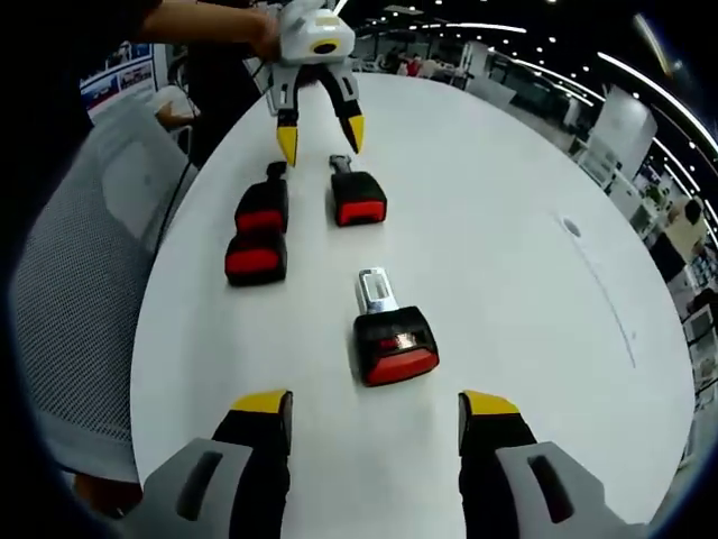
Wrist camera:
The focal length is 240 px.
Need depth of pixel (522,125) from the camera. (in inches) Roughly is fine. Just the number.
29

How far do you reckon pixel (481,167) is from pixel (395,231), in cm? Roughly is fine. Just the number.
26

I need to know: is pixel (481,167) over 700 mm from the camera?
no

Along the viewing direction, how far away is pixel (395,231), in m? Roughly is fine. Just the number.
0.24

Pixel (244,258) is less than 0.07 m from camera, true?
no

